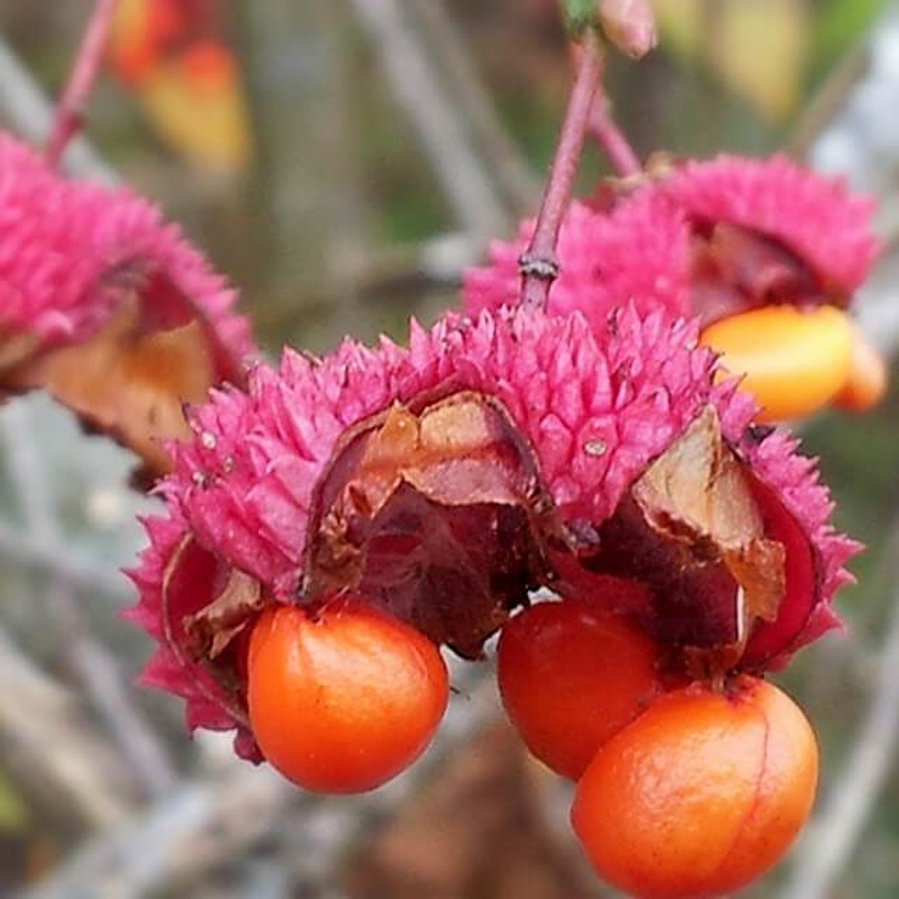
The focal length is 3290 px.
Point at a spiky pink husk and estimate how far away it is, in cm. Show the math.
Pixel: (542, 402)
Endpoints: (166, 481), (790, 441)
Size in pixels = sqrt((790 - 166)^2 + (481 - 441)^2) = 625 px
Real size ≈ 1.6 cm
Distance = focal length * real size / size in pixels = 3290 * 1.6 / 625 = 8.4 cm
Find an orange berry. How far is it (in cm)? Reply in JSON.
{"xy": [698, 792], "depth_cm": 8.2}
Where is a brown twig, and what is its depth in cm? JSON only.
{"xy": [561, 181], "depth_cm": 8.6}
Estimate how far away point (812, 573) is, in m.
0.085
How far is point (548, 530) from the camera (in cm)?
8.3
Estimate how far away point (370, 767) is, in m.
0.082
